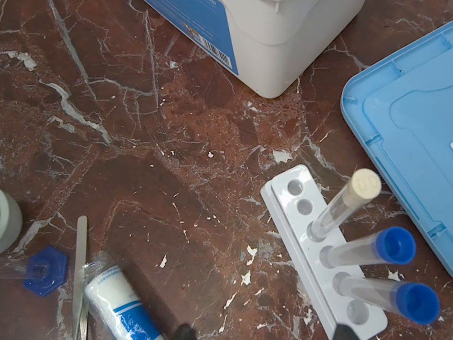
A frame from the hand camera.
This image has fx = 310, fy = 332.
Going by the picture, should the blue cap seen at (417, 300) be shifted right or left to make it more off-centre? Right
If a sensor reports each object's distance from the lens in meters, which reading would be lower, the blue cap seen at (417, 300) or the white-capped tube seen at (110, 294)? The blue cap
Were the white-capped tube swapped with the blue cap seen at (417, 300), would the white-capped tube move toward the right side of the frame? Yes
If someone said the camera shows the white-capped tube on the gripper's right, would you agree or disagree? Disagree
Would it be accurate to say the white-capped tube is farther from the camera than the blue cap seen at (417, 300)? Yes
